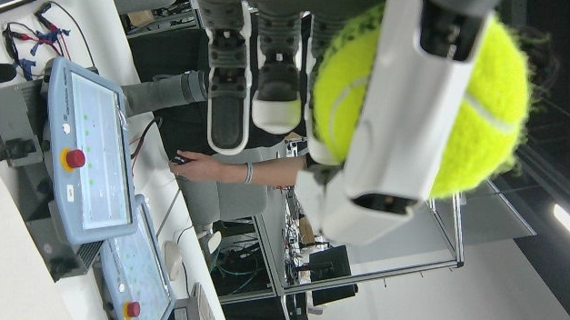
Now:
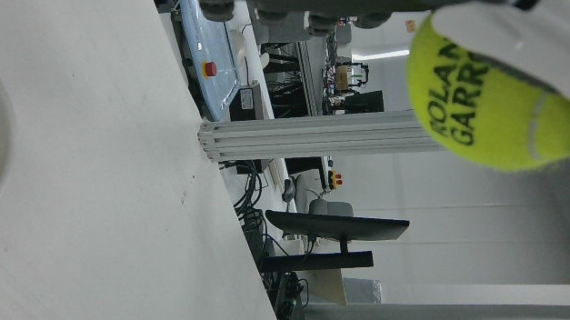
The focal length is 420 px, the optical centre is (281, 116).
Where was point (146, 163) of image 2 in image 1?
out of view
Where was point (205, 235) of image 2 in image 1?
out of view
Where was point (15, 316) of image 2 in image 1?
out of view
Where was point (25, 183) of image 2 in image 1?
out of view
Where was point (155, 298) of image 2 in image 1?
out of view
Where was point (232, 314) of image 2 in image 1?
out of view
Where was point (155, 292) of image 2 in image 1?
out of view
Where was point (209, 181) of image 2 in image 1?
out of view
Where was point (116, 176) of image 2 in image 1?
out of view
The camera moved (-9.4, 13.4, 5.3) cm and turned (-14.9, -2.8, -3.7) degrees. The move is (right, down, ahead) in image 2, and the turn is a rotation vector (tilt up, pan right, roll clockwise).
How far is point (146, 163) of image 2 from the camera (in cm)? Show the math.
Same point in image 1: out of view, so can't triangulate
Depth ≈ 55.2 cm
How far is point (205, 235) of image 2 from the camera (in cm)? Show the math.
Same point in image 1: out of view, so can't triangulate
Depth ≈ 72.6 cm
